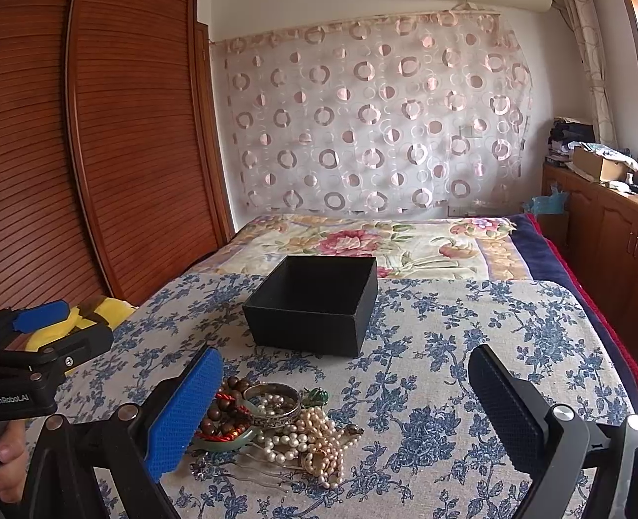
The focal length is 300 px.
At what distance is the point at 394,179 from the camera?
2089mm

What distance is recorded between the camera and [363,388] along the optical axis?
0.267 metres

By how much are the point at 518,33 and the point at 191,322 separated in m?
2.474

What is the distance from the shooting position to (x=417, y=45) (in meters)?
1.615

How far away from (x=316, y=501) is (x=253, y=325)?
0.203m

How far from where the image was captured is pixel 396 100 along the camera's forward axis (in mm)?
1840

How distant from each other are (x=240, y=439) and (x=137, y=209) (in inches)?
41.59

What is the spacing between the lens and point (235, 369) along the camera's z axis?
31.4 centimetres

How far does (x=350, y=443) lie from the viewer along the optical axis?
0.211m

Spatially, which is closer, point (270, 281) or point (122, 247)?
point (270, 281)

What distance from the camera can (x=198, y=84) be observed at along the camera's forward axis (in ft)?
3.997

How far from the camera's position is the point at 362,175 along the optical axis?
7.011ft

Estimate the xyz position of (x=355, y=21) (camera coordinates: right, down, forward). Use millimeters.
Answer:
(212, -1684, 1647)

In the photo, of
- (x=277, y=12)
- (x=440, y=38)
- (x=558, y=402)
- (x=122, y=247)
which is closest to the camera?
(x=558, y=402)

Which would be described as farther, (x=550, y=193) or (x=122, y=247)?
(x=550, y=193)

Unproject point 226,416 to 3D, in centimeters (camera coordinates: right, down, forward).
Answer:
(-8.4, 13.6, 23.1)

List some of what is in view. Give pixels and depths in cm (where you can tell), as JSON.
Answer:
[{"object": "metal hair comb", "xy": [254, 469], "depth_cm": 20.0}, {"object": "silver bangle", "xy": [272, 404]}, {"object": "pearl necklace", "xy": [313, 439]}, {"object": "green brooch", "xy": [316, 395], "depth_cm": 25.7}, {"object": "empty black box", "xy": [316, 304]}, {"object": "table", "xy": [446, 400], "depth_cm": 23.4}]

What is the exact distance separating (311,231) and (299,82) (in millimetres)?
1240
